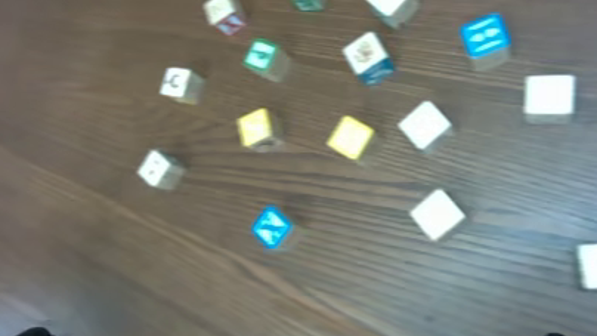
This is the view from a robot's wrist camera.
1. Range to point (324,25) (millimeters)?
487 mm
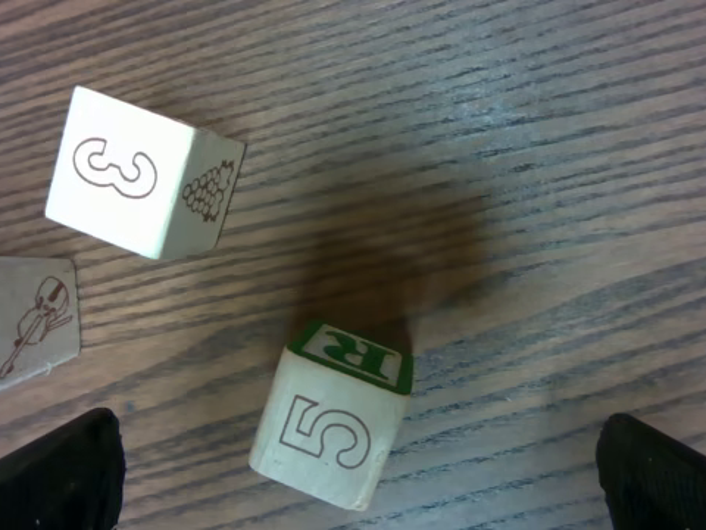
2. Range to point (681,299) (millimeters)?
118 mm
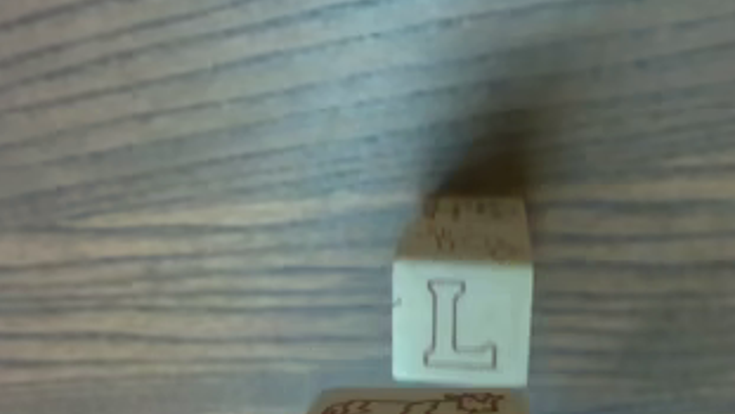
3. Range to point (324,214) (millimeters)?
226 mm
